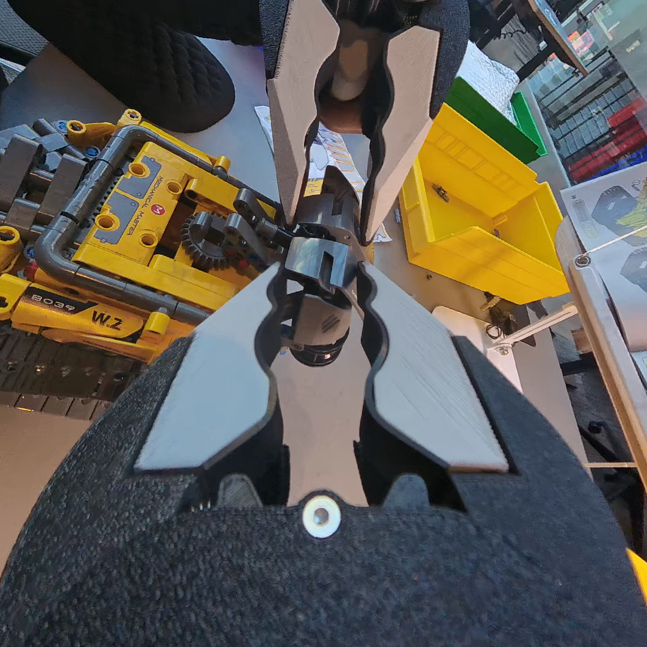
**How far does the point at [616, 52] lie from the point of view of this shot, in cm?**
About 390.4 cm

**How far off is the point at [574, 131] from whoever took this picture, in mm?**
About 4253 mm

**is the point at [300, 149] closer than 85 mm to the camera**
No

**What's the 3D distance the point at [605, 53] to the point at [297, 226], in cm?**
About 631.5 cm

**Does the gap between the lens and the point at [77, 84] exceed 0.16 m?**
Yes

